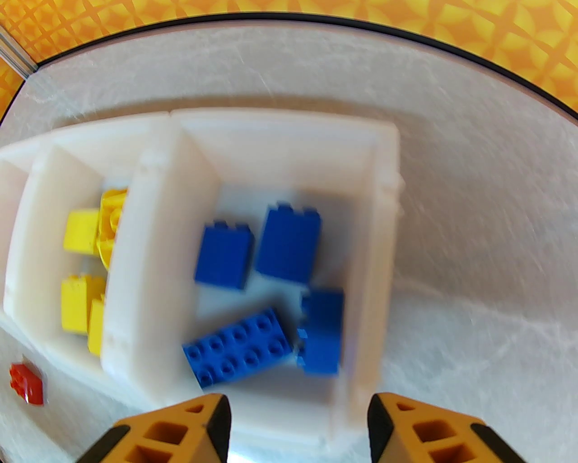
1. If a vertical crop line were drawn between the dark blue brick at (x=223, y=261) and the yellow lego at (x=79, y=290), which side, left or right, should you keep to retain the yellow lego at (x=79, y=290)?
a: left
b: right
a: left
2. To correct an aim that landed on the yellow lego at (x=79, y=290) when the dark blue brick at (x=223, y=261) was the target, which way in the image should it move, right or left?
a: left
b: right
b: right
